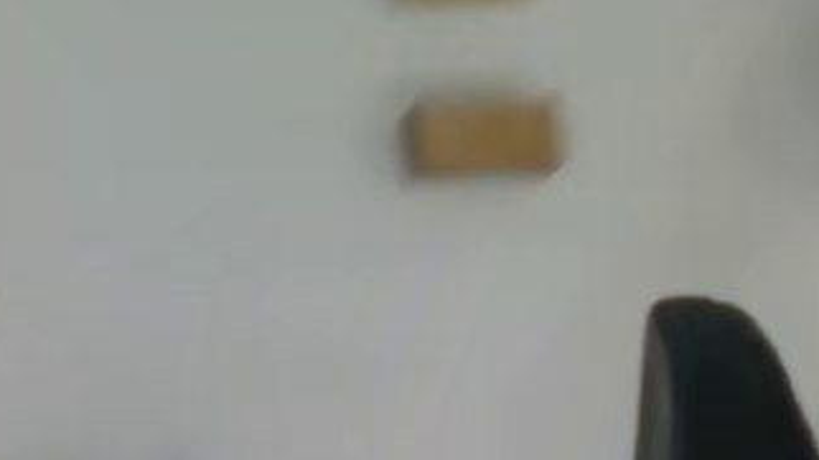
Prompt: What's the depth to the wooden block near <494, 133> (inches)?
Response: 25.1 in

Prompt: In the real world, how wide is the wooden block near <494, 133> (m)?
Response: 0.032 m

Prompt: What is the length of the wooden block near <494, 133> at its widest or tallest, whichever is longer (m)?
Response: 0.064 m

